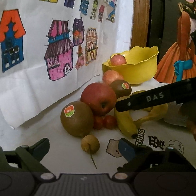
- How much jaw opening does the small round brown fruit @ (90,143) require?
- Just about 2.9 centimeters.
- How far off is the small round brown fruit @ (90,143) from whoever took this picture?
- It's about 17.7 centimeters away.
